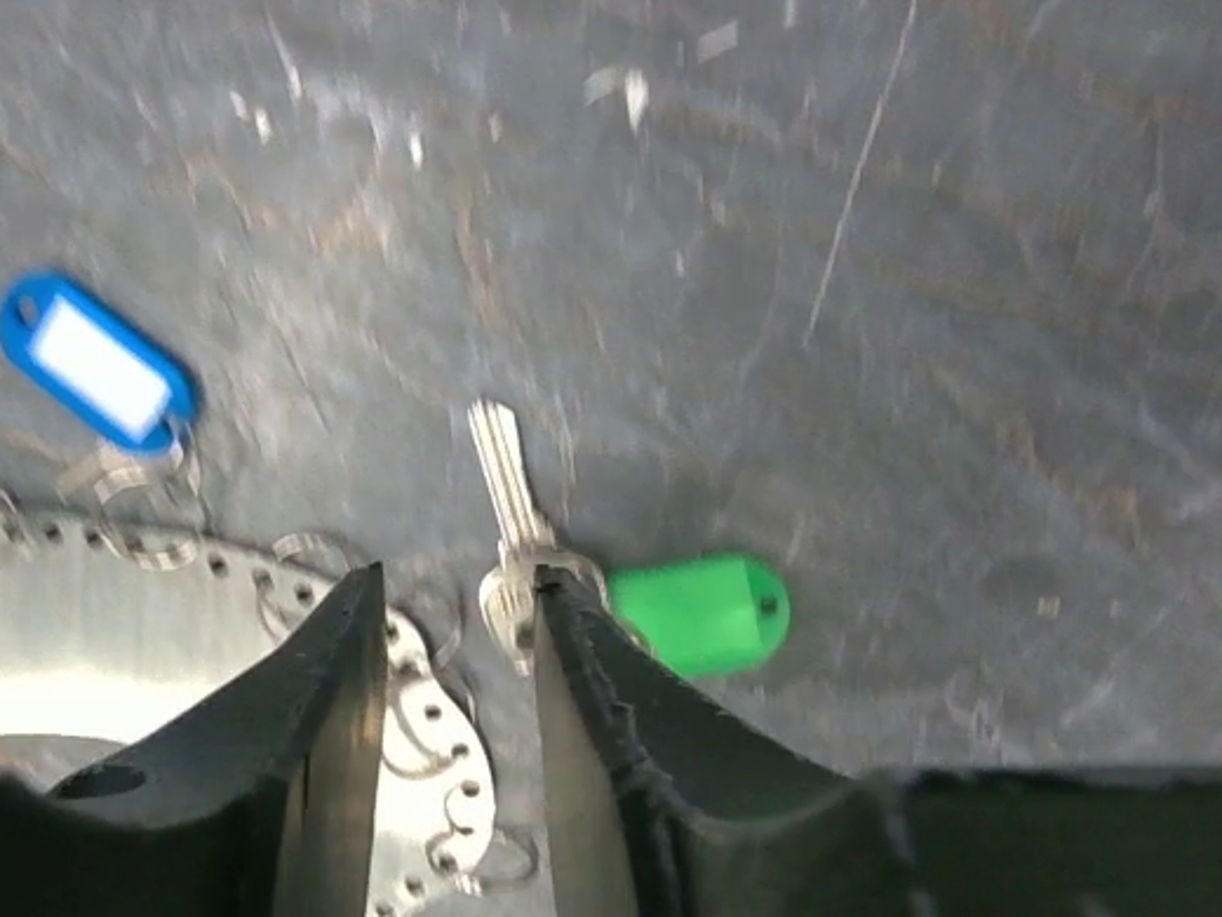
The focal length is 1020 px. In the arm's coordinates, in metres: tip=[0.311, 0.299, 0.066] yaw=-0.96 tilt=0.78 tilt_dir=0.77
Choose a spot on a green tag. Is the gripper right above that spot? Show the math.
Green tag: at (706, 605)
Where the gripper would land: (504, 523)
Gap right in the image ≈ 0.040 m
Gap up in the image ≈ -0.015 m
Image right, in the arm's axes = (cos(yaw), sin(yaw)) = (cos(-0.96), sin(-0.96)) = (0.574, -0.819)
Image up, in the arm's axes = (-sin(yaw), cos(yaw)) = (0.819, 0.574)
Move = gap right × image right + gap up × image up = 0.040 × (0.574, -0.819) + (-0.015) × (0.819, 0.574) = (0.011, -0.041) m
Goal = tip + move = (0.311, 0.299) + (0.011, -0.041) = (0.322, 0.258) m
Length of the move = √(0.011² + (-0.041)²) = 0.042 m
Lined up (within 0.02 m)? 0.042 ≥ 0.02, so no
